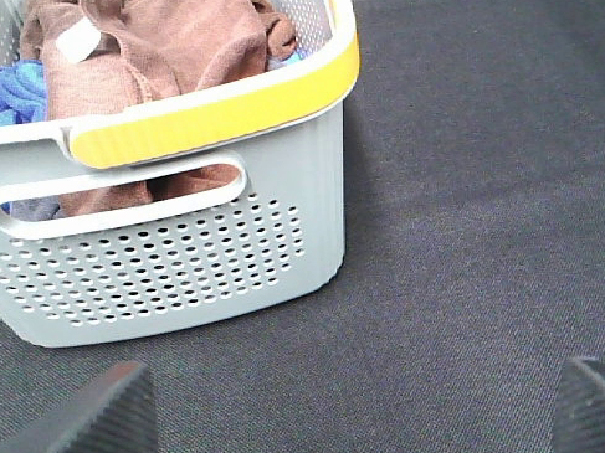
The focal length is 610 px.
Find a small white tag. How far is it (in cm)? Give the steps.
Location: (75, 44)
Opposite edges: (64, 56), (94, 25)
Span in pixels = √((94 − 64)² + (56 − 25)²) = 43 px
Physical span ≈ 3.3 cm
Distance from the camera = focal length × physical span ÷ span in pixels = 610 × 3.3 ÷ 43 = 46.8 cm
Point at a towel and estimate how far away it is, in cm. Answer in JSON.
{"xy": [91, 91], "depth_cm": 44.7}
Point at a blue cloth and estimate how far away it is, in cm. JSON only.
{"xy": [15, 91], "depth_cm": 47.0}
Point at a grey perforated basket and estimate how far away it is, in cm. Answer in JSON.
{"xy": [169, 272], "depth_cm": 36.7}
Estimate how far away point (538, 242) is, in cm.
46.1
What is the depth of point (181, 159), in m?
0.300
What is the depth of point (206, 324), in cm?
42.4
